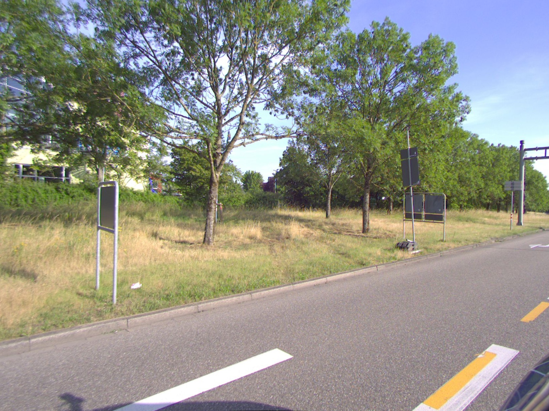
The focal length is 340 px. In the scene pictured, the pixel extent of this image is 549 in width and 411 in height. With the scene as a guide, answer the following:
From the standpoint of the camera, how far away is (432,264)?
30.3 ft

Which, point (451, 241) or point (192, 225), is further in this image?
point (192, 225)

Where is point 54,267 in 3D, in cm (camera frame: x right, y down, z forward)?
(-459, 124, 702)

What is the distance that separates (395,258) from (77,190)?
24008 mm

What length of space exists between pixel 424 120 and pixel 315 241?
792cm

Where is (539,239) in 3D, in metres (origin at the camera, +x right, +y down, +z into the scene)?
(13.20, 1.62, 17.24)

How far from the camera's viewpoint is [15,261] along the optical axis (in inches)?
284

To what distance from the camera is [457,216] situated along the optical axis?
106 feet

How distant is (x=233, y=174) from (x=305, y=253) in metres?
25.5

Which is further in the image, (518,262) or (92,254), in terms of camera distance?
(518,262)

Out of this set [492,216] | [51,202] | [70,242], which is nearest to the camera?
[70,242]

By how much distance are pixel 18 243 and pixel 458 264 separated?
1122 cm

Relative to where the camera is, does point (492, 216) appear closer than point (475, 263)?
No

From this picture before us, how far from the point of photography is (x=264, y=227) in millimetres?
16853

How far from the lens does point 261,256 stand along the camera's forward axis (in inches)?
353

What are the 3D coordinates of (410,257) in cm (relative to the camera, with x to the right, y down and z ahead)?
(385, 143, 978)

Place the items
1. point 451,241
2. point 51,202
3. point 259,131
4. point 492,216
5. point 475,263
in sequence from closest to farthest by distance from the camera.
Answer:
point 475,263 < point 259,131 < point 451,241 < point 51,202 < point 492,216

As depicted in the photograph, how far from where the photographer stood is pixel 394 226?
65.2ft

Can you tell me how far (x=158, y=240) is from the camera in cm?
1168

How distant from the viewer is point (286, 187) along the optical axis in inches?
1500

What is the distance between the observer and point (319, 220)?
22.4 meters

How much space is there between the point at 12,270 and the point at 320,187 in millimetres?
37583

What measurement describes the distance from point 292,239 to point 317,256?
4.45 m
